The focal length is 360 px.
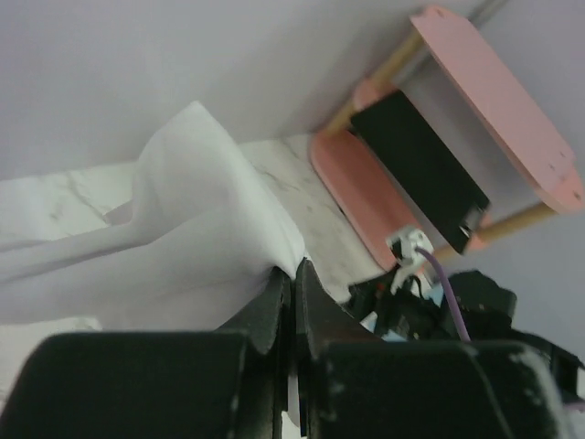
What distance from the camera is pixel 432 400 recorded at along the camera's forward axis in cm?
3.0

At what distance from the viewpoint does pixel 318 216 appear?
2.463ft

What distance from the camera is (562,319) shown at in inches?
28.12

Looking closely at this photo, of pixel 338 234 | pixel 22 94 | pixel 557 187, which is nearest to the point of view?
pixel 22 94

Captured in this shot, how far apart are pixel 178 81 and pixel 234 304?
41.7 centimetres

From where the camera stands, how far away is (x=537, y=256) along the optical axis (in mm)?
717

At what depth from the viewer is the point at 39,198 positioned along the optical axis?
1.637 feet

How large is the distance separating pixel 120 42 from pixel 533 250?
78.9 cm

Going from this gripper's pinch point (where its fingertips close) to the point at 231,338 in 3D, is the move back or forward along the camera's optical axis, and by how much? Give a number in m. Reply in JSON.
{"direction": "back", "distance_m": 0.113}

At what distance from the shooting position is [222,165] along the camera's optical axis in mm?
136

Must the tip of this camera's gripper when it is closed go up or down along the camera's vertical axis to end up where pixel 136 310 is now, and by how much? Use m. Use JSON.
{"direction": "down", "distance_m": 0.020}

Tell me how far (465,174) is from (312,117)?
1.115 feet

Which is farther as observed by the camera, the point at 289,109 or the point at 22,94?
the point at 289,109

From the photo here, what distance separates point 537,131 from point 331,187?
1.257ft

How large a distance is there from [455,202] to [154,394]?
71.0cm

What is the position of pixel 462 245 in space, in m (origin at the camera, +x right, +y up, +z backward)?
(0.287, -0.043, -0.623)

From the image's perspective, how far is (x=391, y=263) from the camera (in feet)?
2.508

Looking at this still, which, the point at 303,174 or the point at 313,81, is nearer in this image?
the point at 313,81

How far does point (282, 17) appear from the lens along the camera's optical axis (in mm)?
456

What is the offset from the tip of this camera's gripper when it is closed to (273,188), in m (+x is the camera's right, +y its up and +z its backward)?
(-0.046, 0.083, -0.570)

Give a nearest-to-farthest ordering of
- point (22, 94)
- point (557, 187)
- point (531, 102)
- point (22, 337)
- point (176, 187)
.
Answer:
point (176, 187), point (22, 94), point (22, 337), point (557, 187), point (531, 102)

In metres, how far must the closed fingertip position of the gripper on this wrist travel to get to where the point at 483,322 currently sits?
0.292

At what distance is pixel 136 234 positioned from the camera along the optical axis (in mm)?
148

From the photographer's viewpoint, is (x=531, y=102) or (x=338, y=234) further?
(x=338, y=234)

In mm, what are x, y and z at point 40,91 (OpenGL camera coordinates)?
(-279, 141, -384)

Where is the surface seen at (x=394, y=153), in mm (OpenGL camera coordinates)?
(171, 120, -635)

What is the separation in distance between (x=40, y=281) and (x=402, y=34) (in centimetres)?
66.5
